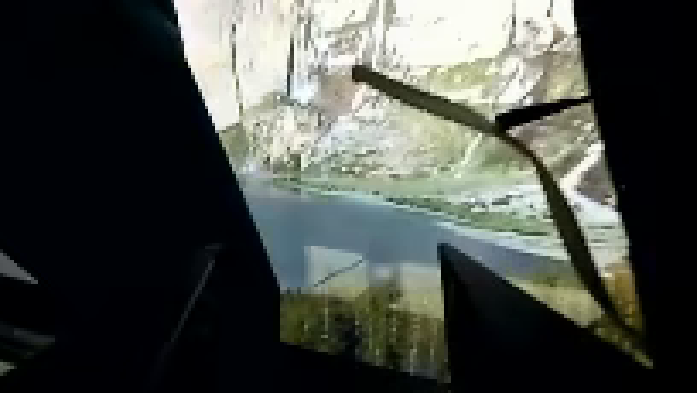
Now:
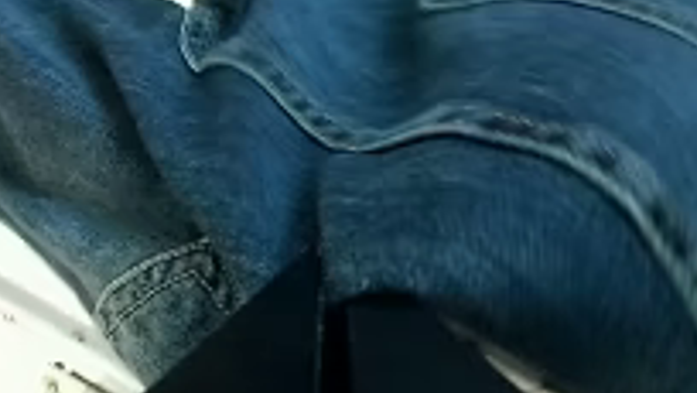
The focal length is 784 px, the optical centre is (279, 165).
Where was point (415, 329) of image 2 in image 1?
on the gripper
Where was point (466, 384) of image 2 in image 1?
on the gripper
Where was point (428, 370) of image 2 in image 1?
on the gripper
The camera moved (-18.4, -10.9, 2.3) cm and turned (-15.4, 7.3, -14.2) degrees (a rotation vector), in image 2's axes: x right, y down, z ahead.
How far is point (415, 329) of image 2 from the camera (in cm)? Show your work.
In image 1: it moves with the camera, so can't triangulate
Depth by eye ~ 12.8 cm
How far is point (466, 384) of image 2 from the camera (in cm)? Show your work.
In image 1: it moves with the camera, so can't triangulate
Depth by eye ~ 11.0 cm
